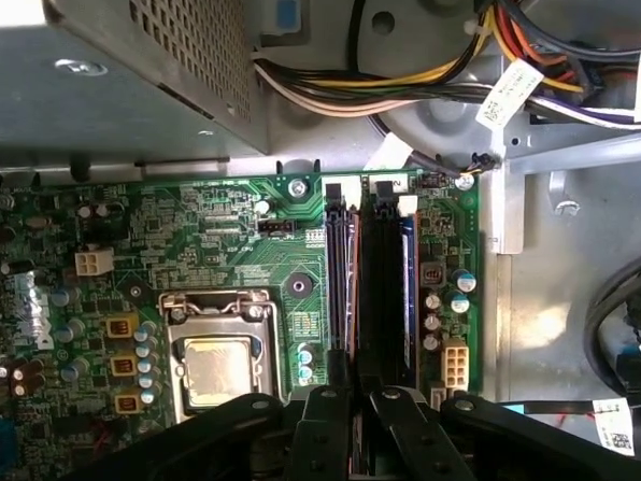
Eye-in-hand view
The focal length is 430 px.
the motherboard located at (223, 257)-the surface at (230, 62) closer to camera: the surface at (230, 62)
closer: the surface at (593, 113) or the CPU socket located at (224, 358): the surface at (593, 113)
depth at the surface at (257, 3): 7.3 inches
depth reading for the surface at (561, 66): 6.4 inches
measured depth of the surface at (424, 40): 7.3 inches
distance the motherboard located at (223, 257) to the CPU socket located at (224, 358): 1.8 inches
